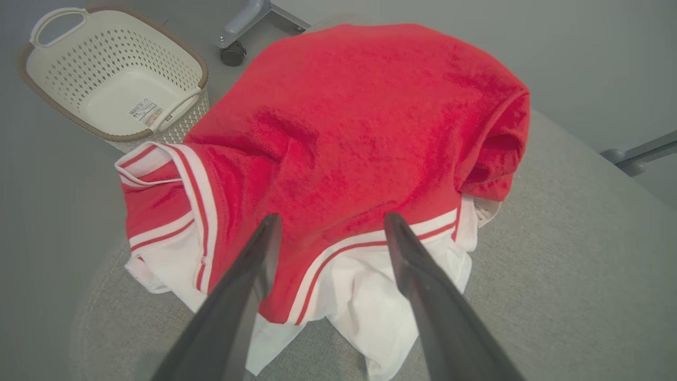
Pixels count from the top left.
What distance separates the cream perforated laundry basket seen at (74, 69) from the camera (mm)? 511 mm.
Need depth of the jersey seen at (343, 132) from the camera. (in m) 0.147 m.
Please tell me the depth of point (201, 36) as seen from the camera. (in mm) 703 mm.
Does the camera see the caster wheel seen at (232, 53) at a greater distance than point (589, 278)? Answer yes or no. Yes.
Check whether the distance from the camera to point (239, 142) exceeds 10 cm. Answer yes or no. Yes.
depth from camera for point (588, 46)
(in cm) 44.6 cm.
